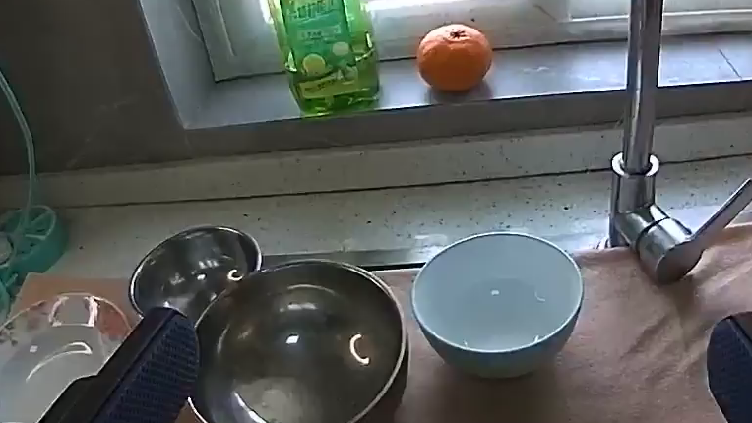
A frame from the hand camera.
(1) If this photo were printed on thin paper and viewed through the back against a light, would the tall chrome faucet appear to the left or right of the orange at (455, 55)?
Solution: left
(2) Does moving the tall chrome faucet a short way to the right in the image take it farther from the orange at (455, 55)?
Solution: yes
